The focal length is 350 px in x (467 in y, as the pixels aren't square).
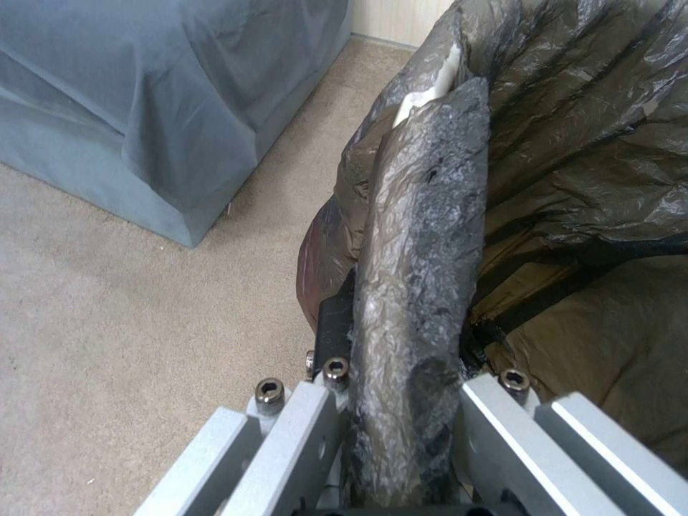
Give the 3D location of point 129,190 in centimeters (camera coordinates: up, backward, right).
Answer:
(9.6, -62.2, -38.4)

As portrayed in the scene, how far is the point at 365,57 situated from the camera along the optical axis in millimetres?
1065

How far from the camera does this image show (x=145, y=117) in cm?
45.3

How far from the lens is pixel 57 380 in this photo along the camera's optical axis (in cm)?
53.2

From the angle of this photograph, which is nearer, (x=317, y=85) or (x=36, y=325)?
(x=36, y=325)

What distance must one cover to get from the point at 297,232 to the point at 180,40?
1.043 feet

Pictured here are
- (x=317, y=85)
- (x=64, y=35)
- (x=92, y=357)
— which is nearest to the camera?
(x=64, y=35)

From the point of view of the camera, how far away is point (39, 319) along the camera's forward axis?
0.59 meters

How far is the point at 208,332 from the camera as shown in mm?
575

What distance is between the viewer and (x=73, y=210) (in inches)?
28.37

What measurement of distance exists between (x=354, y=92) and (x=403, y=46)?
10.59 inches

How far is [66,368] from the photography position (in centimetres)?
54.2

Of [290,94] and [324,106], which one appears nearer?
[290,94]

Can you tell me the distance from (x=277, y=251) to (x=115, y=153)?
29.6cm

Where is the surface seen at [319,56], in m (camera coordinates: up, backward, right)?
(0.360, -0.814, -0.053)

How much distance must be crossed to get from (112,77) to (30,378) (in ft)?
1.23

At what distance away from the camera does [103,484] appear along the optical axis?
456 mm

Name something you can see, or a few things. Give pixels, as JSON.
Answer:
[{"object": "black bag liner", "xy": [423, 287]}]
